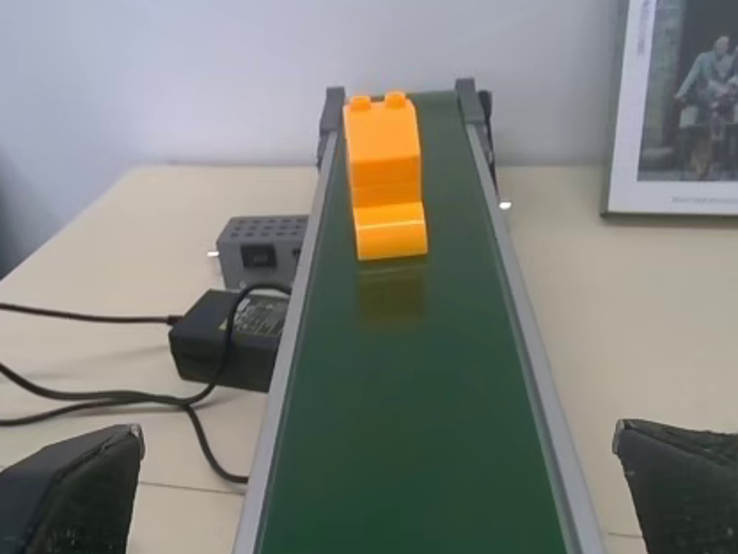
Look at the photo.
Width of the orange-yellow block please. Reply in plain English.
3.3 cm, roughly.
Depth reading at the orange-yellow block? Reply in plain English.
33.3 cm from the camera.
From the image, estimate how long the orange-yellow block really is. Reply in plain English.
Best guess, 7.9 cm.
